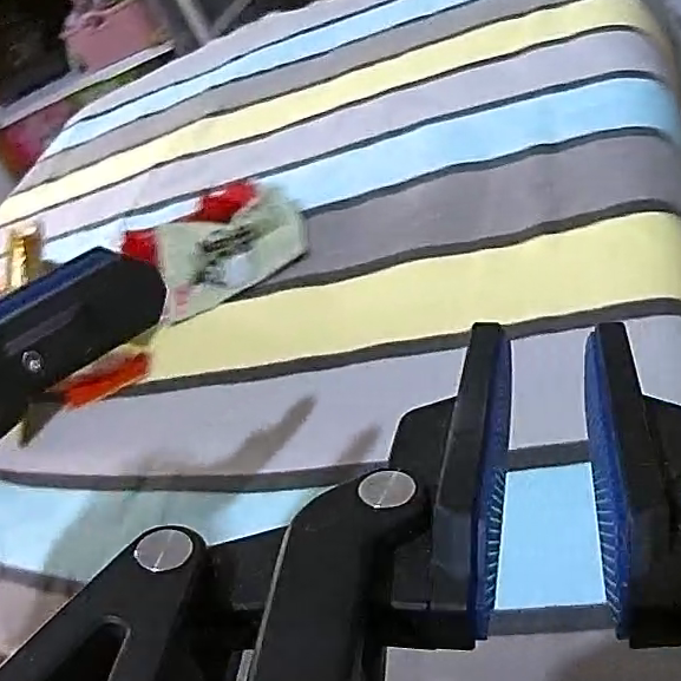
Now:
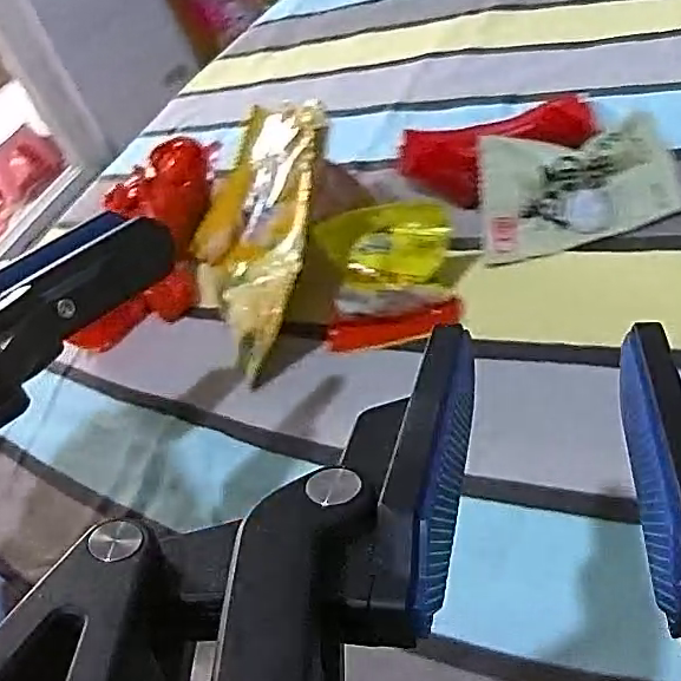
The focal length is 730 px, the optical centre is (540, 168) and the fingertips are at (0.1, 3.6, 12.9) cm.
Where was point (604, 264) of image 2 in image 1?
[242, 309]
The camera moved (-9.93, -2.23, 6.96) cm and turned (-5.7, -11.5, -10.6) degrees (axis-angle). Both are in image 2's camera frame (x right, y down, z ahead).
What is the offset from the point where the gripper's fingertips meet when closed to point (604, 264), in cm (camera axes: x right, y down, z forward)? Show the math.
In image 1: (242, 309)
Lens distortion: too large to triangulate
Depth by eye ≈ 25.8 cm
Right of the camera = (x - centre x) * depth / focal length = (604 - 540) * 25.8 / 730 = 2.3 cm
Down from the camera = (y - centre y) * depth / focal length = (264 - 168) * 25.8 / 730 = 3.4 cm
Offset = (right, down, depth) - fingertips = (2.3, 3.4, 25.8) - (0.1, 3.6, 12.9) = (2.2, -0.2, 12.9) cm
Between the fingers? no
